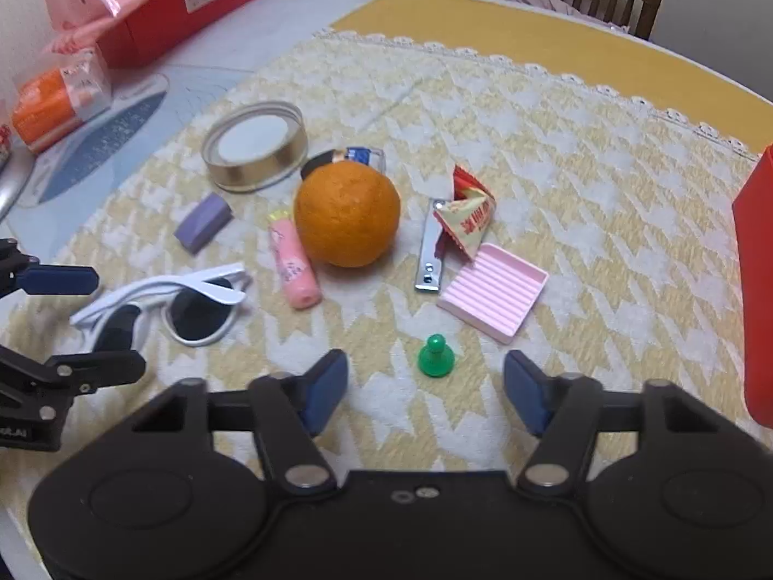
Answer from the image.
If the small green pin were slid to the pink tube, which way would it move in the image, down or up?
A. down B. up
B
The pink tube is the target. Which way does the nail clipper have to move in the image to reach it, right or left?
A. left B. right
A
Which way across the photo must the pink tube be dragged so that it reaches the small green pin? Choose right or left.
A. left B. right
B
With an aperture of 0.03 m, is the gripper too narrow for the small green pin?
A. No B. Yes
A
